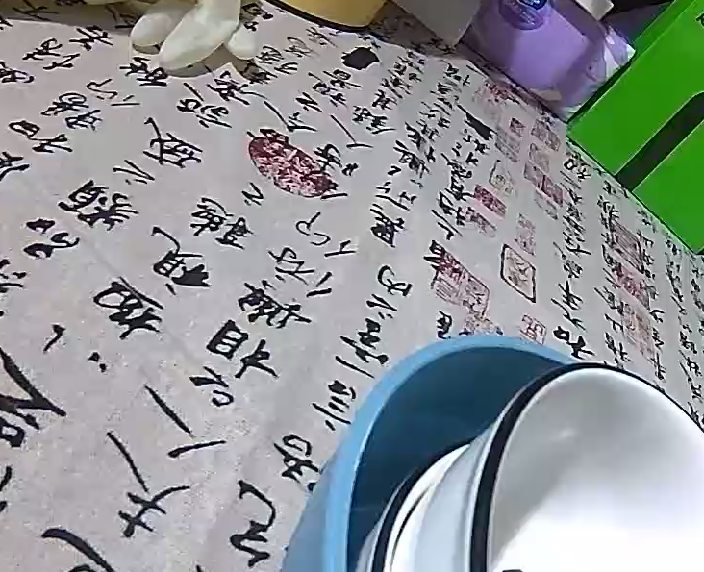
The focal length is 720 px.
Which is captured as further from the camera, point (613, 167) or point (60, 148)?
point (613, 167)

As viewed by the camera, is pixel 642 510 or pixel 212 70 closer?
pixel 642 510

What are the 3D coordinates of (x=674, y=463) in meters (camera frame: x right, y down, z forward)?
(0.082, 0.043, 0.165)

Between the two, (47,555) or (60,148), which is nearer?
(47,555)

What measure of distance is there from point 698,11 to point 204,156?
1.578 feet

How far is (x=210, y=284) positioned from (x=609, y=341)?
0.245m

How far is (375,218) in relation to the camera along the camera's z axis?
0.328 metres

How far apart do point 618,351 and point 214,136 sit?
249 millimetres

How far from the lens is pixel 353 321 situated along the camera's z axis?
269 mm

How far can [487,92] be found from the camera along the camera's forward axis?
57.2 centimetres

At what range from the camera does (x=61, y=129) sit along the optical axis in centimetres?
25.1

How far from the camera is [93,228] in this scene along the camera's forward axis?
8.95 inches

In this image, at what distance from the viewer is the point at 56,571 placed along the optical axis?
145mm

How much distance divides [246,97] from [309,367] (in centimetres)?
16.3

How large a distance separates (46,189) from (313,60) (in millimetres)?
232

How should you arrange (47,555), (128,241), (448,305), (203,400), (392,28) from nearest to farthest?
(47,555), (203,400), (128,241), (448,305), (392,28)

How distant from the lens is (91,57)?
296mm

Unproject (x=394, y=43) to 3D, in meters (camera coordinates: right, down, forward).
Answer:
(0.030, -0.187, 0.530)

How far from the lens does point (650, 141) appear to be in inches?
24.19

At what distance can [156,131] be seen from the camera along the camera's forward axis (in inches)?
11.15

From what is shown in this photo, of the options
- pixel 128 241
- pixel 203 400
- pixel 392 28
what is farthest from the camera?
pixel 392 28

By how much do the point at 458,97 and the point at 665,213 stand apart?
257mm

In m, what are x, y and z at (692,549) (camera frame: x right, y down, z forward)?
(0.091, 0.067, 0.165)
